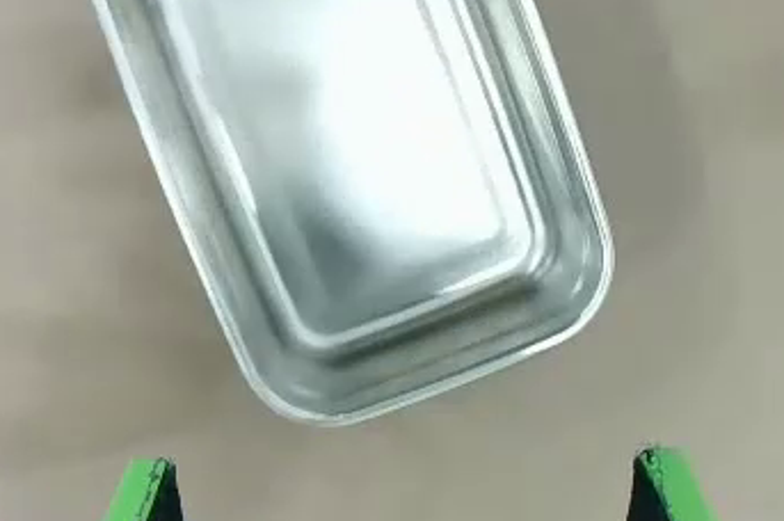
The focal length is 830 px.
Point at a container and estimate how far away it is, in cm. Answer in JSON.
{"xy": [325, 35], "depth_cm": 30.0}
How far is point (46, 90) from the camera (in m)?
0.298
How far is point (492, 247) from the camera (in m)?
0.315
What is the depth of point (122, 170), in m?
0.305
